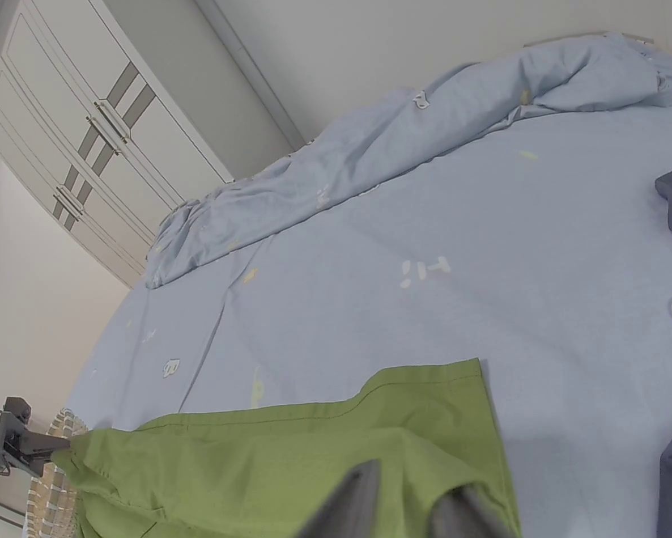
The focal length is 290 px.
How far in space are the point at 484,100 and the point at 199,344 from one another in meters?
0.580

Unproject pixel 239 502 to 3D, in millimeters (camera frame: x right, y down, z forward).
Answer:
(-70, 145, 152)

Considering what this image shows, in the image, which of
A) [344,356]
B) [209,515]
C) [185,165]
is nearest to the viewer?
[209,515]

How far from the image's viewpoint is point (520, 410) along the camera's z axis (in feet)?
0.441

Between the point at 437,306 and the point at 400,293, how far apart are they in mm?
42

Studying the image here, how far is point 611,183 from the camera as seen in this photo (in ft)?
0.691

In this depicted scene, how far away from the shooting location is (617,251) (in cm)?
16.2

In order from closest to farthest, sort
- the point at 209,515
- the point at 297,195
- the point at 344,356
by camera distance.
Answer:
the point at 209,515
the point at 344,356
the point at 297,195

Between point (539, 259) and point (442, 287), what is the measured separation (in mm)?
85

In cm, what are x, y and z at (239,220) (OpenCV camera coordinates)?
(-21.4, -11.0, 65.5)

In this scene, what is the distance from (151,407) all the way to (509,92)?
74.0 cm

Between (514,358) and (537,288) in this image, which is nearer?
(514,358)

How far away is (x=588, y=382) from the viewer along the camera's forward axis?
0.393 ft

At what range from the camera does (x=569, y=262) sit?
182 millimetres

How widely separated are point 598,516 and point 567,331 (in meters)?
0.114

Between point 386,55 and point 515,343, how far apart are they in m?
1.412

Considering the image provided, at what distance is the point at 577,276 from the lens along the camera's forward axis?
0.170 meters

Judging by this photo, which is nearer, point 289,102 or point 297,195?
point 297,195

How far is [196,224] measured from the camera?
0.851m

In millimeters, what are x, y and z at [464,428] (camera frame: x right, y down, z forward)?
(68, 86, 133)

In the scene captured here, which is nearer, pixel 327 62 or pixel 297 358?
pixel 297 358

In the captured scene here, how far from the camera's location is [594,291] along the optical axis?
0.155 metres

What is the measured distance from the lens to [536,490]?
99 mm
